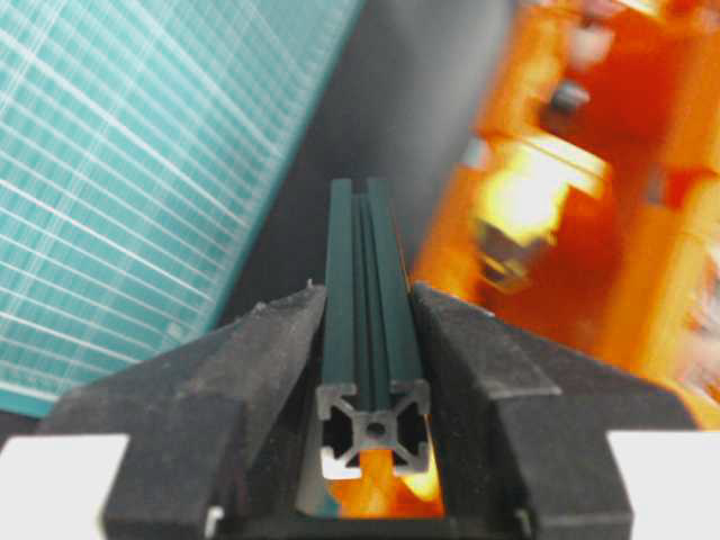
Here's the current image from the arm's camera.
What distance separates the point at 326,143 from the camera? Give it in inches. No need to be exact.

19 inches

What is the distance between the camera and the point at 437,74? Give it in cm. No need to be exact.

59 centimetres

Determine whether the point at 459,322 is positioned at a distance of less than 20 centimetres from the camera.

yep

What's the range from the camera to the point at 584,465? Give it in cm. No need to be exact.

8 centimetres

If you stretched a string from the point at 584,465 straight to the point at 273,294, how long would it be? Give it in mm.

395 millimetres

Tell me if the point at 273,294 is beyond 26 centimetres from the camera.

yep

